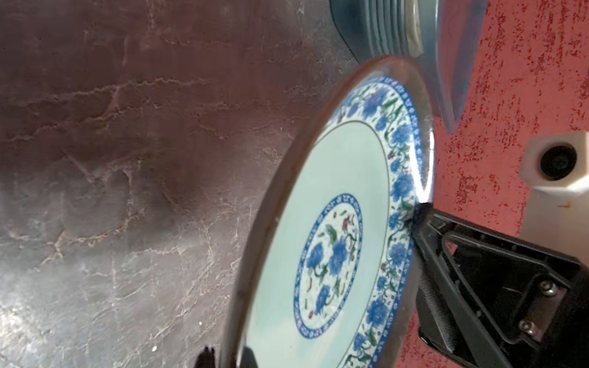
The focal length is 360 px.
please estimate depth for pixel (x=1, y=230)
about 10 cm

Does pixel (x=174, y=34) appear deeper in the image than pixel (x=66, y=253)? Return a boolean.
true

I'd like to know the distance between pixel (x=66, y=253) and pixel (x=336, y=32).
about 28 cm

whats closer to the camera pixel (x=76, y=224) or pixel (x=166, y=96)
pixel (x=76, y=224)

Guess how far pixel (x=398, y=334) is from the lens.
about 19 cm

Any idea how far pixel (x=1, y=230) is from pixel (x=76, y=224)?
about 3 cm

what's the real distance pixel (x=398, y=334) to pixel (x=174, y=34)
about 17 cm

